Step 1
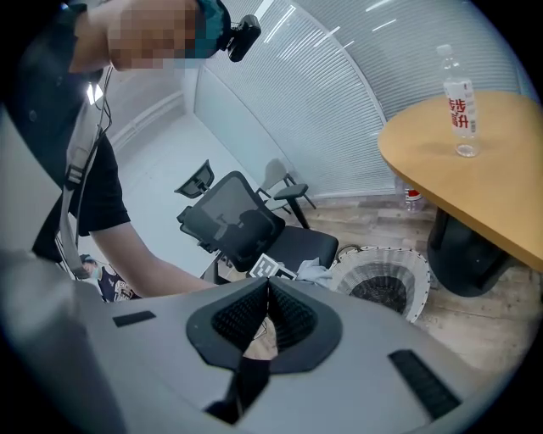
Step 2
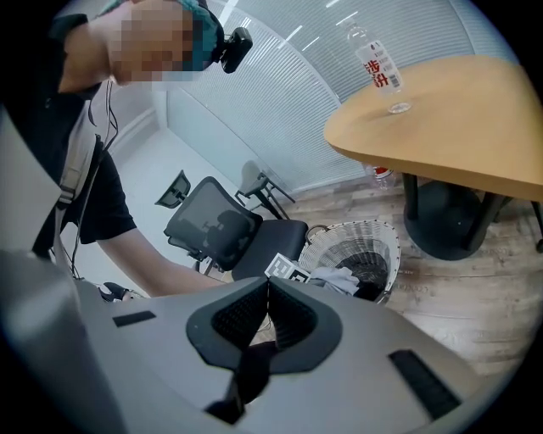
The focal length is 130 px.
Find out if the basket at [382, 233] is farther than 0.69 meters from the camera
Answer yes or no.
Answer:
no
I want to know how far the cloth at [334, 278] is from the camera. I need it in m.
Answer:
roughly 0.34 meters
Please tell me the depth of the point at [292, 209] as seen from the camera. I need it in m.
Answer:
roughly 1.65 meters
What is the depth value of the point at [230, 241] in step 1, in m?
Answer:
roughly 0.84 meters
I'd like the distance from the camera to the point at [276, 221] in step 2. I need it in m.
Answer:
roughly 0.84 meters
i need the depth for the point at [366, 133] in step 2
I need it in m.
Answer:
roughly 0.21 meters
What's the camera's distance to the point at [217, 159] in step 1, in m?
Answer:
roughly 2.25 meters
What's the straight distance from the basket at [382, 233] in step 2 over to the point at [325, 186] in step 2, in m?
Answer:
roughly 1.11 meters
